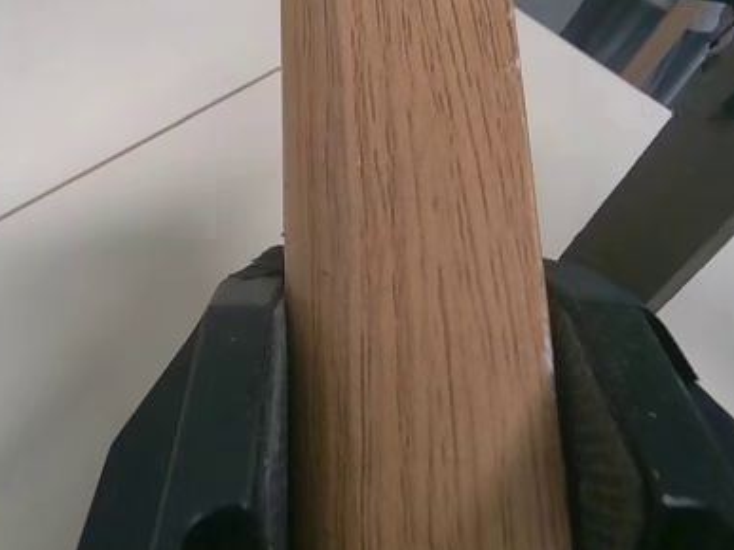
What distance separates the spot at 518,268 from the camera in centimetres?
8 centimetres
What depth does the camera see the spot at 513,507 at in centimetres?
7 centimetres
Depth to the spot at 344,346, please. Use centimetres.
7 centimetres
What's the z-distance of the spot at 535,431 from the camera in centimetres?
7 centimetres
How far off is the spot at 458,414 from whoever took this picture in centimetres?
7 centimetres
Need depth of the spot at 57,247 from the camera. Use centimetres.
24 centimetres
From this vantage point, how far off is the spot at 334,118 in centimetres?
8 centimetres
